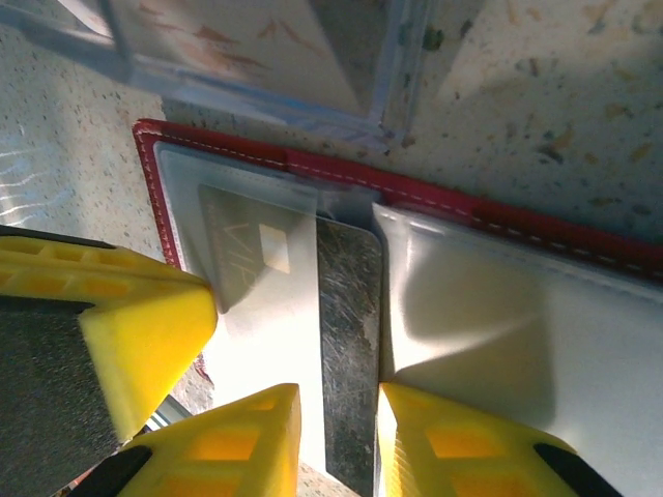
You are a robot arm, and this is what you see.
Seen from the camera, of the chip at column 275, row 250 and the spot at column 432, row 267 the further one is the chip at column 275, row 250.
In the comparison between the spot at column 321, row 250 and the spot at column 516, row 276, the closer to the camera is the spot at column 516, row 276.
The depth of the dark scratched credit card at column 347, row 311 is 8.6 cm.
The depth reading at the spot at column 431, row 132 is 6.7 cm.
